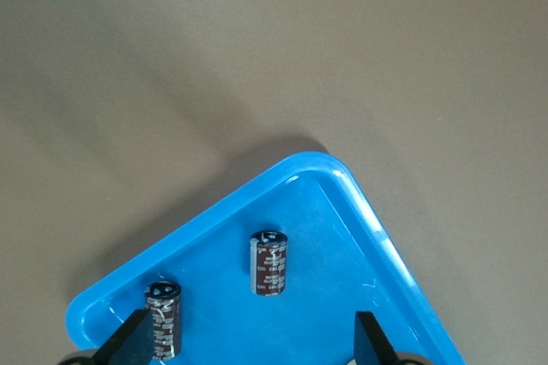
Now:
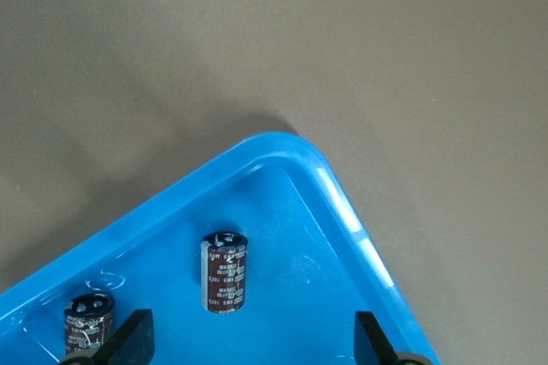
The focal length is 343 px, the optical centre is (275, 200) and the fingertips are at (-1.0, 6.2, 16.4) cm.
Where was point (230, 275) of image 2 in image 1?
[274, 265]
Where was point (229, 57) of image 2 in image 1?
[271, 92]
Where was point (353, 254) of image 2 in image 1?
[375, 249]
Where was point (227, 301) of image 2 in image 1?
[271, 286]
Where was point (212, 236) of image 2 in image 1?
[258, 234]
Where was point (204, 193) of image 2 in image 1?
[253, 201]
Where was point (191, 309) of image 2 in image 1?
[241, 293]
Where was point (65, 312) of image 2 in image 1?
[145, 295]
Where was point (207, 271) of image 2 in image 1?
[256, 262]
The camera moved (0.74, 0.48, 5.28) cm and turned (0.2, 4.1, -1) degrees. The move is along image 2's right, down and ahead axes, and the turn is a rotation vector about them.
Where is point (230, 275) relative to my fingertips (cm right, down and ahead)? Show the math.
Match in image 1: (274, 265)
Lens distortion: small
With the camera's turn undone = (274, 265) rotated by (-0.2, -4.1, 1) degrees = (248, 266)
Disparity in x = 248 - 230 = 18 px
Pixels from centre = 248 - 275 = -27 px
Depth = (focal length * move right - pixels from centre * move ahead) / disparity = (343 * 0.74 - (-27) * 5.28) / 18 = (253.82 - (-142.56)) / 18 = 396.38 / 18 = 22.0 cm
Right of the camera = (x - centre x) * depth / focal length = (230 - 275) * 22.0 / 343 = -2.9 cm
Down from the camera = (y - centre y) * depth / focal length = (275 - 200) * 22.0 / 343 = 4.8 cm
From the fingertips = (right, down, depth) - fingertips = (-2.9, 4.8, 22.0) - (-1.0, 6.2, 16.4) = (-1.9, -1.4, 5.6) cm
Between the fingers? no
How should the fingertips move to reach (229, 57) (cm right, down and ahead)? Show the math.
Match in image 1: (271, 92)
Lens distortion: small
With the camera's turn undone = (271, 92) rotated by (-0.2, -4.1, 1) degrees = (248, 93)
Disparity in y = 93 - 57 = 36 px
Pixels from centre = 93 - 200 = -107 px
Depth = (focal length * move down - pixels from centre * move ahead) / disparity = (343 * 0.48 - (-107) * 5.28) / 36 = (164.64 - (-564.96)) / 36 = 729.6 / 36 = 20.3 cm
Right of the camera = (x - centre x) * depth / focal length = (229 - 275) * 20.3 / 343 = -2.7 cm
Down from the camera = (y - centre y) * depth / focal length = (57 - 200) * 20.3 / 343 = -8.5 cm
From the fingertips = (right, down, depth) - fingertips = (-2.7, -8.5, 20.3) - (-1.0, 6.2, 16.4) = (-1.7, -14.7, 3.9) cm
Between the fingers? no
